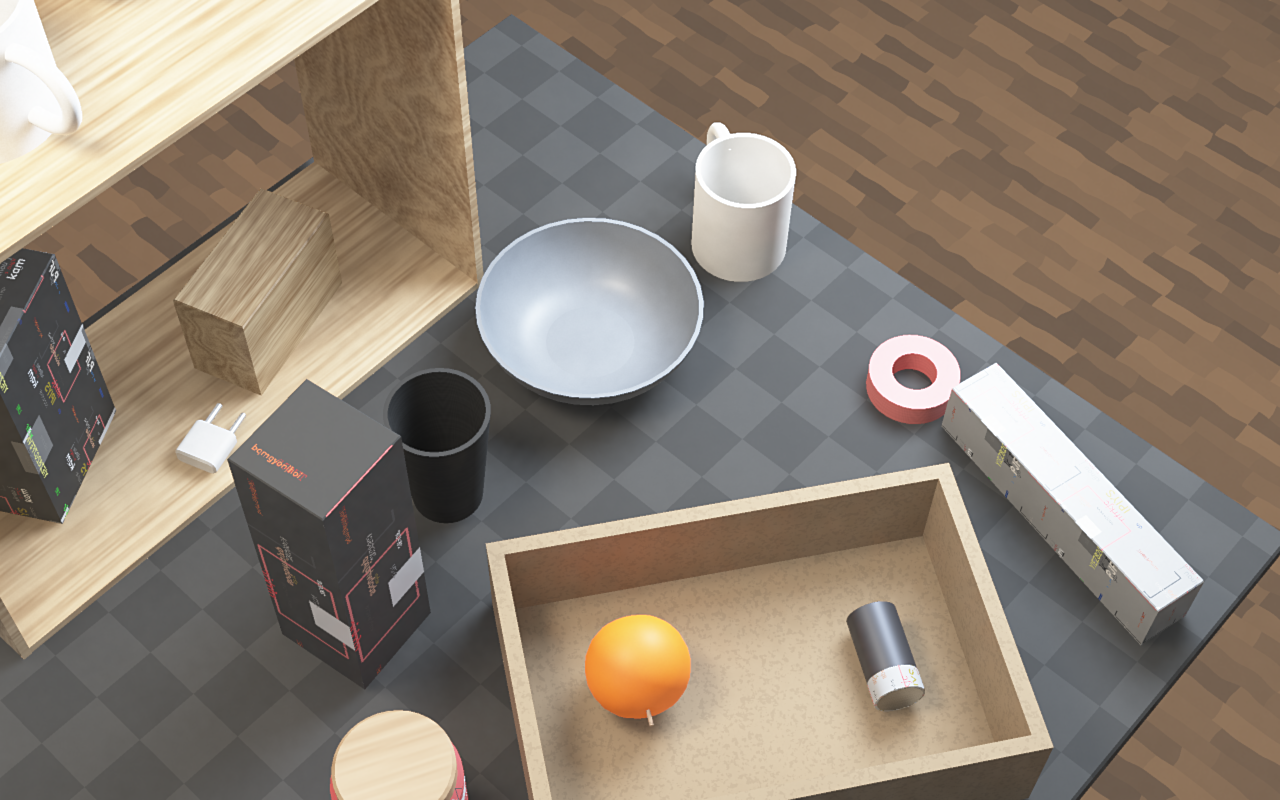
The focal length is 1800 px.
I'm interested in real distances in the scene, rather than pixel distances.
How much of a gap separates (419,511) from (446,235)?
0.708 feet

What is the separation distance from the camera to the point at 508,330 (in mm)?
1285

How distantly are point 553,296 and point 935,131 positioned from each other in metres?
1.180

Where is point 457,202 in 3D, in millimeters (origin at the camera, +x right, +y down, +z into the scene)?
(-128, -138, 1261)

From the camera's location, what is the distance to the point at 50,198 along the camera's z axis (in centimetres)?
94.4

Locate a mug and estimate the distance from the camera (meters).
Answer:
(30,83), 0.937 meters

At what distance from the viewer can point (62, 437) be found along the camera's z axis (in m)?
1.172

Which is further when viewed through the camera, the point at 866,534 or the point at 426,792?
the point at 866,534

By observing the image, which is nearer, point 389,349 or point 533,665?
point 533,665

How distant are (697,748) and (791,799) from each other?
0.107 m

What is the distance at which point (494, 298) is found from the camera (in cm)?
128.3

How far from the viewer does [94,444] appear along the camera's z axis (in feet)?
4.018

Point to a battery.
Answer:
[885,656]

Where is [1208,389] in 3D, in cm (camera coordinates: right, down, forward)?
(67.3, -1.2, 213.6)

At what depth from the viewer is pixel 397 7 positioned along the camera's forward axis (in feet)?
3.763

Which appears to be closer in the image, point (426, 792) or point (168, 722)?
point (426, 792)

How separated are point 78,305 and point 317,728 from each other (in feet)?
3.950

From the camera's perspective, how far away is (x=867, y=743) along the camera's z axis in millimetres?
1121

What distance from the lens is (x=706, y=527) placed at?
44.77 inches
